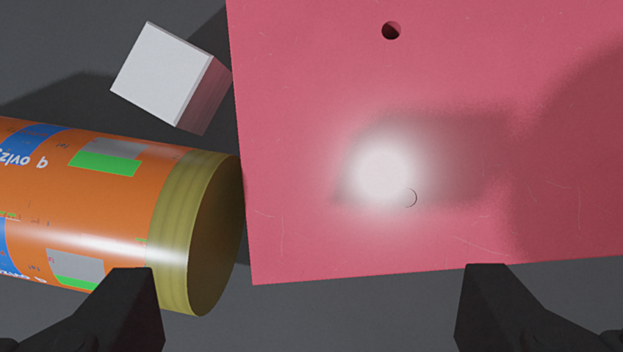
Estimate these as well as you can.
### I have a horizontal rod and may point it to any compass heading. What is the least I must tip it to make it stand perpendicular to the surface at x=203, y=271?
0 deg

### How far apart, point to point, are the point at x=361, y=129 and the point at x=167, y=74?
0.086 meters

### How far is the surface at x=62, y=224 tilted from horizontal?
5 deg

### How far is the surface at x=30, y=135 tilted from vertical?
36 deg

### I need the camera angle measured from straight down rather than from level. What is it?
7 deg

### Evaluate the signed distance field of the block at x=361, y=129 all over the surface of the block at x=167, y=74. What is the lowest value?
0.011 meters

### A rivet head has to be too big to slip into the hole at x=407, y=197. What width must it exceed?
0.007 meters

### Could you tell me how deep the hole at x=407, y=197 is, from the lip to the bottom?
0.003 meters

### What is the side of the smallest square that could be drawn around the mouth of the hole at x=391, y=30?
0.007 meters

